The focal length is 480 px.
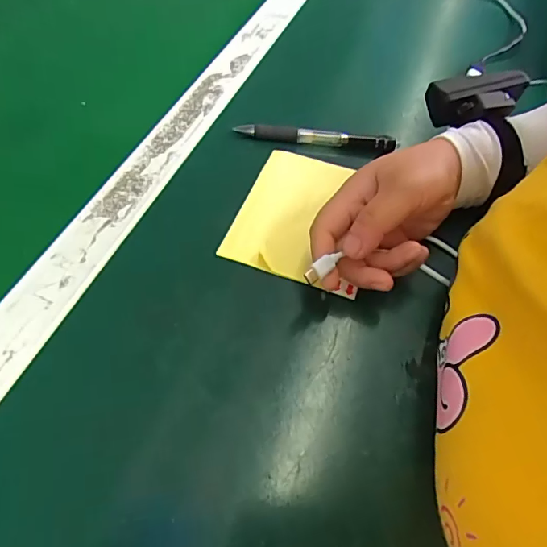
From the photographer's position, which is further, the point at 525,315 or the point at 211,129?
the point at 211,129

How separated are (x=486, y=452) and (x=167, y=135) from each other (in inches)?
12.94

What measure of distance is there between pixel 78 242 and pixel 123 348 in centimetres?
8.5

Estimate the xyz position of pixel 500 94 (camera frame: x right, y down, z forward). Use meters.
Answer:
(0.168, -0.133, 0.348)

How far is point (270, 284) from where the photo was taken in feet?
1.060

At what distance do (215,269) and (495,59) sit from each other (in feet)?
1.330

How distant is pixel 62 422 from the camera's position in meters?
0.270

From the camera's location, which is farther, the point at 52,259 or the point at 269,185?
the point at 269,185

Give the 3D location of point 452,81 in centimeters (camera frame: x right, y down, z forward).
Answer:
(13.0, -14.0, 34.3)

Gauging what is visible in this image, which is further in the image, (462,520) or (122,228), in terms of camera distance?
(122,228)

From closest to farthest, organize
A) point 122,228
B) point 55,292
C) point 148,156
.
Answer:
point 55,292, point 122,228, point 148,156

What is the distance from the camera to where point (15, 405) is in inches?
10.44

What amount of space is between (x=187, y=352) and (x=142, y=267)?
0.063 m

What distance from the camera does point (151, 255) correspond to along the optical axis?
32.0 centimetres

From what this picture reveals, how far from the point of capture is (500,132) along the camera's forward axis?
338 mm

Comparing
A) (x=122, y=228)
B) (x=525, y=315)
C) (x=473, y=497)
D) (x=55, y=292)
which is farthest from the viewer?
(x=122, y=228)

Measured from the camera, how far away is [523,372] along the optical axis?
20.4 centimetres

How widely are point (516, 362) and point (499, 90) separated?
0.230 metres

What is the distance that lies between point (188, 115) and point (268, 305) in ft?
0.655

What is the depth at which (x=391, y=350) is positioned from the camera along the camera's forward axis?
12.07 inches

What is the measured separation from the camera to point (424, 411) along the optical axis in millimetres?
278

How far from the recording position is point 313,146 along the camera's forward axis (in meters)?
0.404

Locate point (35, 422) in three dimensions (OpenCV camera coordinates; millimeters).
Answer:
(-130, 81, 265)
